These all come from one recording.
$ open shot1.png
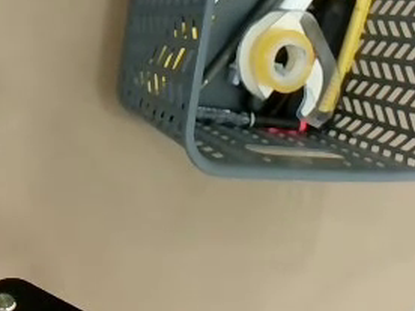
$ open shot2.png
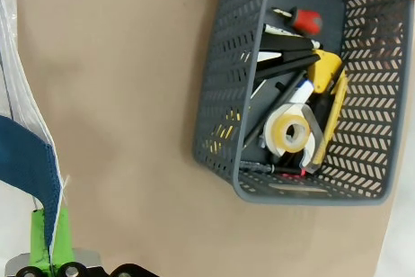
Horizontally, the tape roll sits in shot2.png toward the right.
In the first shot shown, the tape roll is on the right.
